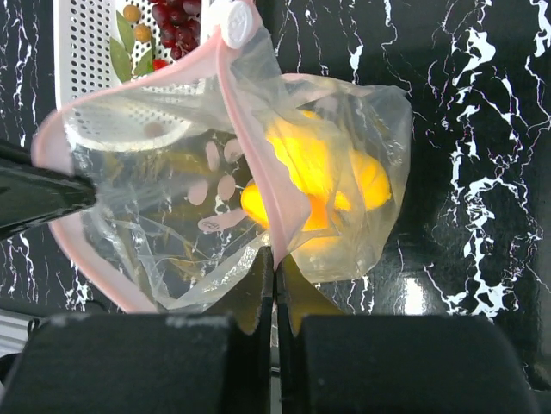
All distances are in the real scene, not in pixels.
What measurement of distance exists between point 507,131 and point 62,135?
38.0 centimetres

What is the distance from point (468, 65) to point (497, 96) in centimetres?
4.3

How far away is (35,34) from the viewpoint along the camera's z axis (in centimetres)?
58.5

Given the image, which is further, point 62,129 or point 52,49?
point 52,49

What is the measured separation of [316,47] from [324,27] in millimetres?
25

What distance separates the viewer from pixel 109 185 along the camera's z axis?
0.17 meters

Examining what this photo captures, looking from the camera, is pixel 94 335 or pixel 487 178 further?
pixel 487 178

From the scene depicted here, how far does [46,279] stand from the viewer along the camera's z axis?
60.9 cm

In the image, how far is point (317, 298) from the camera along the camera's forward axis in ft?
0.29

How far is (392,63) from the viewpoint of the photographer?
0.37 meters

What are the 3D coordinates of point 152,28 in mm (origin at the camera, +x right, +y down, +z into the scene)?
(-183, -264, 485)

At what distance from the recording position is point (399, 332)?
0.109 feet

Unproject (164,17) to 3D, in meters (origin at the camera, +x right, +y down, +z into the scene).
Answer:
(-0.141, -0.239, 0.414)

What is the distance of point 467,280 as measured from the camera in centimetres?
35.6

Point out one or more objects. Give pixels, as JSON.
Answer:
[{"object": "zipper strip", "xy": [259, 173]}]

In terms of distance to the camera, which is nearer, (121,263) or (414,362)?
(414,362)

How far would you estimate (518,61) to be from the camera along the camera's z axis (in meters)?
0.33
